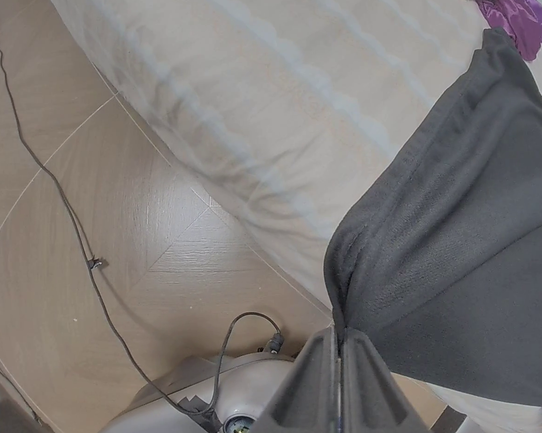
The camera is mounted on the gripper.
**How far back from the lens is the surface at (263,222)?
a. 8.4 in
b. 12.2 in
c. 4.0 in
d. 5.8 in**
a. 8.4 in

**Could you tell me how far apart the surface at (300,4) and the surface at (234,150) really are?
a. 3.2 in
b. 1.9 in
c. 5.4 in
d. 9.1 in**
c. 5.4 in

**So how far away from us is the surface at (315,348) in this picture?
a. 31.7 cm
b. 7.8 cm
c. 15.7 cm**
b. 7.8 cm

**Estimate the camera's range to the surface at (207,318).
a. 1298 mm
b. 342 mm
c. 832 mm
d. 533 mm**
d. 533 mm

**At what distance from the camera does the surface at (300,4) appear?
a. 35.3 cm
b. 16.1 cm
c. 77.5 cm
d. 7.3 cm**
b. 16.1 cm

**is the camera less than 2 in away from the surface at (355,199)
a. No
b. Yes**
a. No

